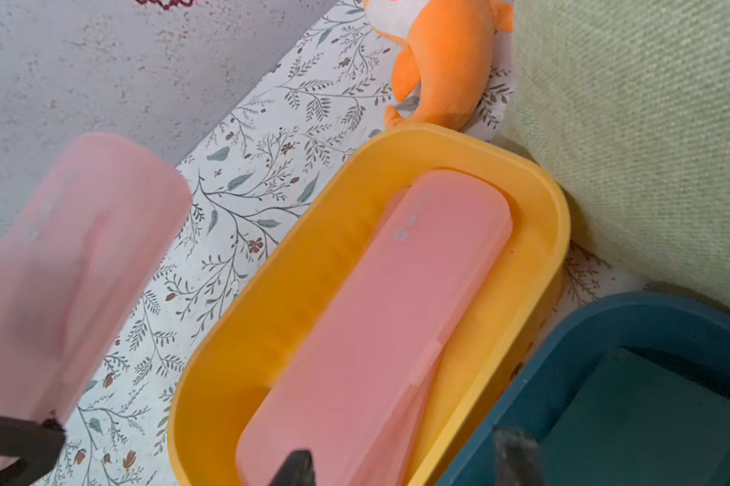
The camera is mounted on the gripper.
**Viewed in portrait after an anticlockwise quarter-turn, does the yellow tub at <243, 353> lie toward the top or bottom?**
Bottom.

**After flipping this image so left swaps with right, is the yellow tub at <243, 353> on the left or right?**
Right.

